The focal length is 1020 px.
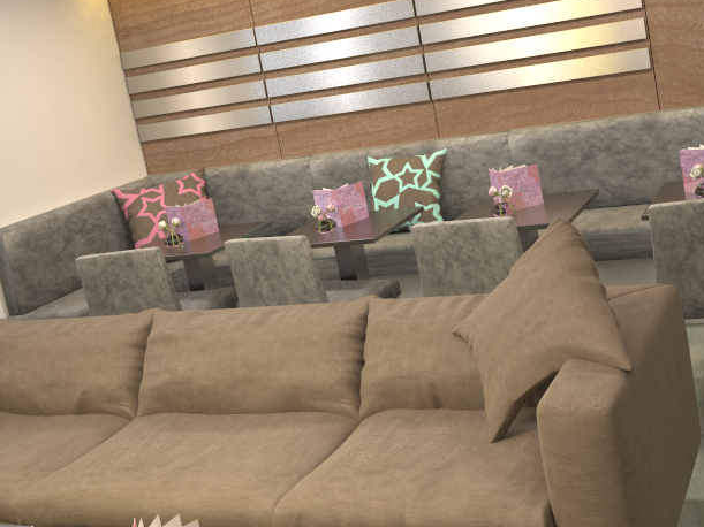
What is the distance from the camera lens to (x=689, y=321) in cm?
418

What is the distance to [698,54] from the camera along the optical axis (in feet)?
14.0

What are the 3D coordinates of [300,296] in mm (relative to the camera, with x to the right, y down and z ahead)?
(-187, 117, 3762)

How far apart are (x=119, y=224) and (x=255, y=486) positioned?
2.93 metres

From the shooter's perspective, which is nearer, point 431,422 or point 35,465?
point 431,422

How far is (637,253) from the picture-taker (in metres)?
4.08

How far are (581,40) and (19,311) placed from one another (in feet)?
9.20

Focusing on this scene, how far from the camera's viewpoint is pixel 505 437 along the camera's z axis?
100 inches

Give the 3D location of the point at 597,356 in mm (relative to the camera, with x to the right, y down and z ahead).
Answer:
(551, 208, 2277)

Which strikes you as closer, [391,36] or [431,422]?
[431,422]

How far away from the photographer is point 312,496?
2.50m

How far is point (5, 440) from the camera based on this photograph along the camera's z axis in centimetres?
334

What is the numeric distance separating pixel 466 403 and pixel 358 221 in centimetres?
165

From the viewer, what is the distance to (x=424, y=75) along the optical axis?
4864mm

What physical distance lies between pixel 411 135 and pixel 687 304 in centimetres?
215

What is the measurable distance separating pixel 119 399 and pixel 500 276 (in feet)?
4.21

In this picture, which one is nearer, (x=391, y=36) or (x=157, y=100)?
(x=391, y=36)

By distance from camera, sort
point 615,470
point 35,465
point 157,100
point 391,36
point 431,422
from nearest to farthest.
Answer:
point 615,470
point 431,422
point 35,465
point 391,36
point 157,100

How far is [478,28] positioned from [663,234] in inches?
75.4

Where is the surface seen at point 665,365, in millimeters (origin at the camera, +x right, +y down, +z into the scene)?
(770, 251, 2482)

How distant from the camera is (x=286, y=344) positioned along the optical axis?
3022mm

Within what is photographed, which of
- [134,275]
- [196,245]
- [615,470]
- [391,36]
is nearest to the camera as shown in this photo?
[615,470]

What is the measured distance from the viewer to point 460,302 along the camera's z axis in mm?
2877
